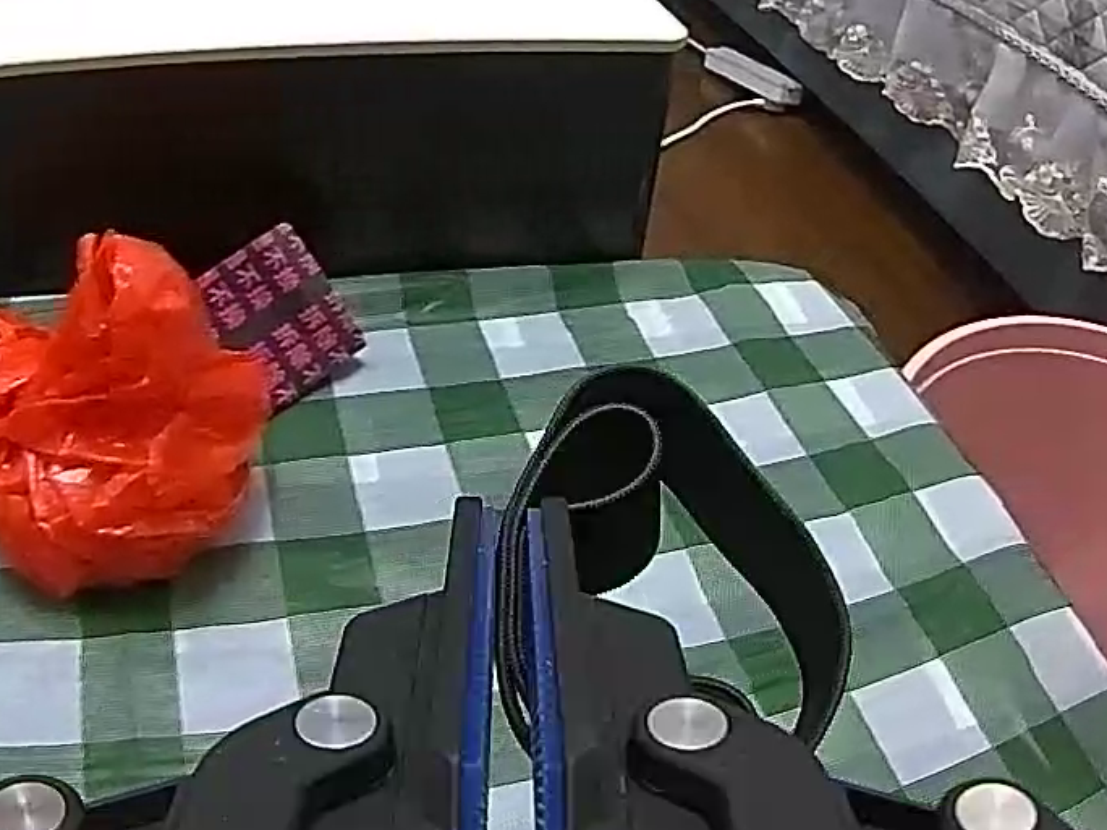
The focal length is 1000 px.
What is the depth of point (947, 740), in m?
0.230
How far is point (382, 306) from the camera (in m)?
0.363
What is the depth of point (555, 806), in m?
0.068
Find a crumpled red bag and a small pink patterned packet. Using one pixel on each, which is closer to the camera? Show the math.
Crumpled red bag: pixel (102, 431), depth ≈ 23.2 cm
Small pink patterned packet: pixel (287, 309), depth ≈ 32.4 cm
Comparison: 23.2 < 32.4
Answer: crumpled red bag
